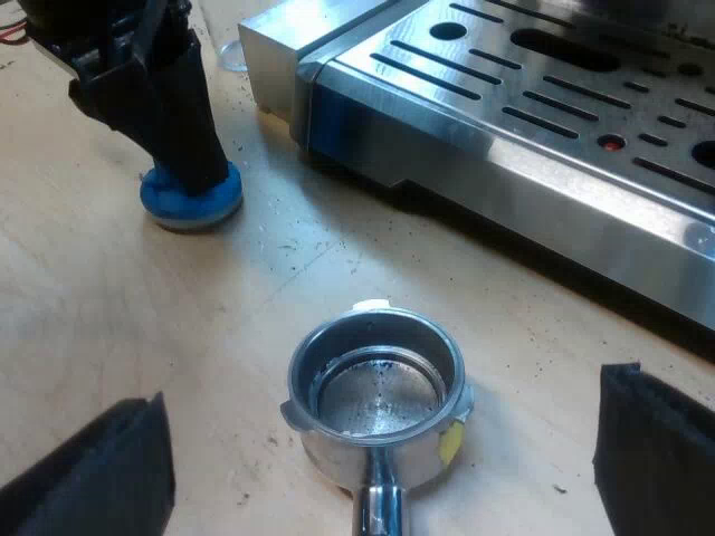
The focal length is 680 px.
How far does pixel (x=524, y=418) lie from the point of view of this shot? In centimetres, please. 25.8 centimetres
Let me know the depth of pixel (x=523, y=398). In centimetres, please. 26.4 centimetres
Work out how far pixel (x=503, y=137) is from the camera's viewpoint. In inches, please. 11.3 inches
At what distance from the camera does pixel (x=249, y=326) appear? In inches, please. 11.8 inches
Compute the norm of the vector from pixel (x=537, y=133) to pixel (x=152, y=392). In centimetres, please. 19.1 centimetres
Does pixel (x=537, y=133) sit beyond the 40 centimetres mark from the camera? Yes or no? no
